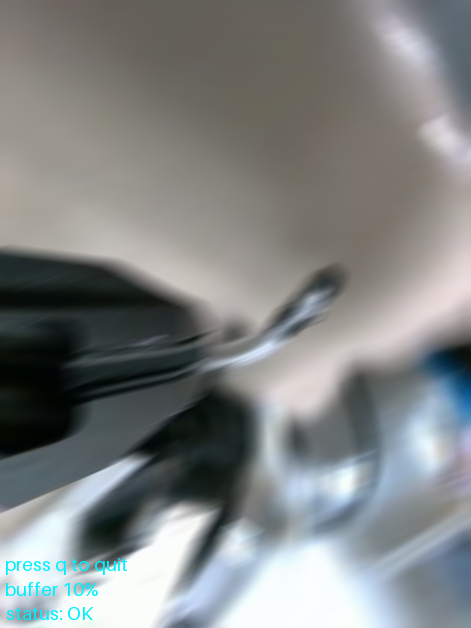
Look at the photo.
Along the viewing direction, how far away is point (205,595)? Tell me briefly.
Looks like 12.3 centimetres.

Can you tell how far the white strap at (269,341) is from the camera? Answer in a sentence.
Its depth is about 8.6 centimetres.

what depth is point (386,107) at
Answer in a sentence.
The camera is 17.0 centimetres from point (386,107).

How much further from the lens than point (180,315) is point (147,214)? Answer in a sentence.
Point (147,214) sits 8.2 centimetres further back.

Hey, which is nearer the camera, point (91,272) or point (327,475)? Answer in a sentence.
Point (91,272) is the nearer one.

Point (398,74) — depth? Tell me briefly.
Looks like 16.0 centimetres.

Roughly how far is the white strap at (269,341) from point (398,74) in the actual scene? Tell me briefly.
Straight line: 14.4 centimetres.

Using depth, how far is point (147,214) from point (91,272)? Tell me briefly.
Estimated: 10.3 centimetres.

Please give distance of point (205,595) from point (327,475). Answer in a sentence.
It's about 10.4 centimetres.

